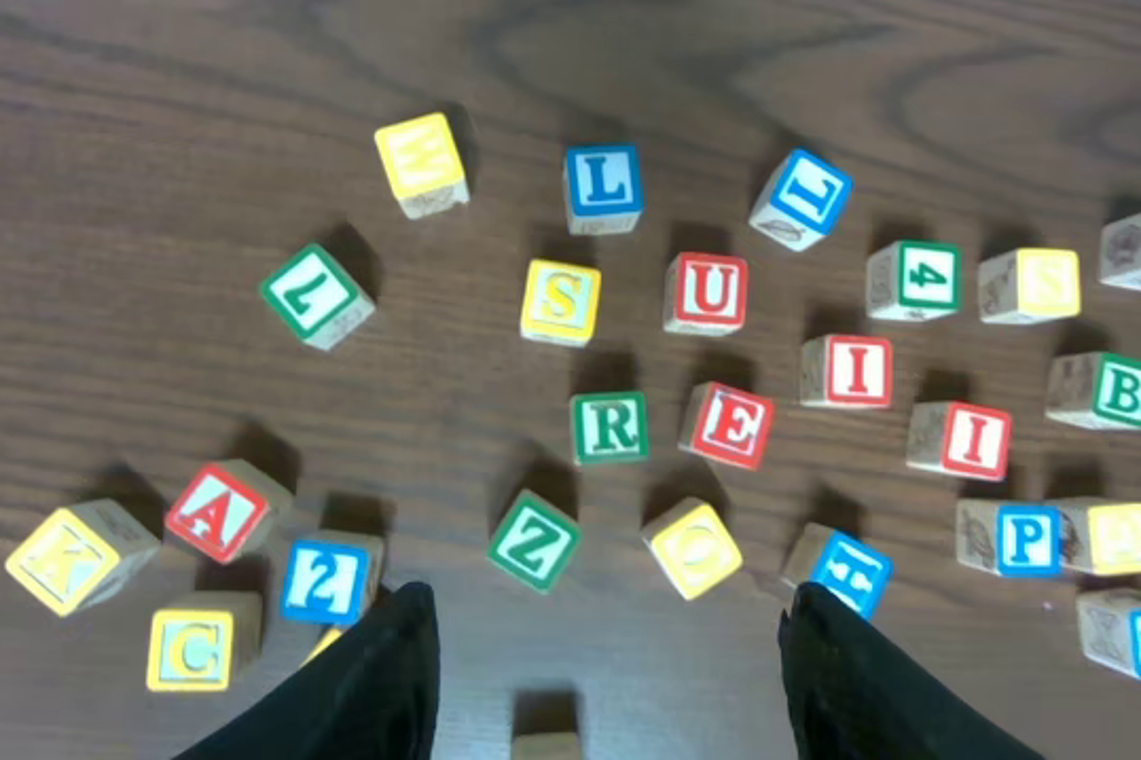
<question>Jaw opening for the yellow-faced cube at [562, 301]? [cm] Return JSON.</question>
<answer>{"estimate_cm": 3.0}</answer>
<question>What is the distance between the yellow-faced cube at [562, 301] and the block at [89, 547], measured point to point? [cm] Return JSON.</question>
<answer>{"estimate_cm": 20.4}</answer>
